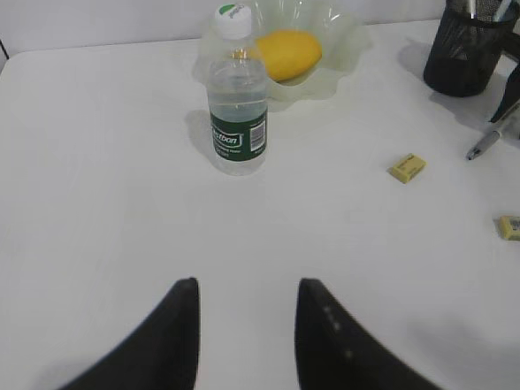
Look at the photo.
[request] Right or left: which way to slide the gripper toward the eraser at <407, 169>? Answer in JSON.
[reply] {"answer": "right"}
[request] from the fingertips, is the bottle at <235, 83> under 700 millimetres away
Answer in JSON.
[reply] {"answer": true}
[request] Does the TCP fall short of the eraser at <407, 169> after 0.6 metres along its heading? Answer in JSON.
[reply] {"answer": false}
